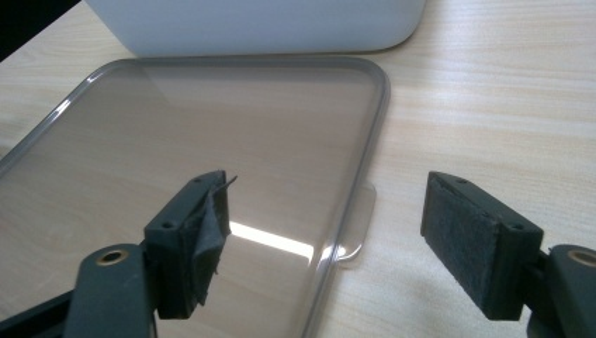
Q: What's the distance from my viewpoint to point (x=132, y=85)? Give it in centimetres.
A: 29.5
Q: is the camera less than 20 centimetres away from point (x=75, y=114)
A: No.
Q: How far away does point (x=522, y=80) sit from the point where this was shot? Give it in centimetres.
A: 17.7
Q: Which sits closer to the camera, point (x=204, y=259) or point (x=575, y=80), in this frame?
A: point (x=204, y=259)
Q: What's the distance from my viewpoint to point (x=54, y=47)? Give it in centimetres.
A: 41.2
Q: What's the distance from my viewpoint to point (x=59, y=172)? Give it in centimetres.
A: 24.8
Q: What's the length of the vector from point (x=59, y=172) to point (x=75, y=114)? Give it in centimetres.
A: 7.4
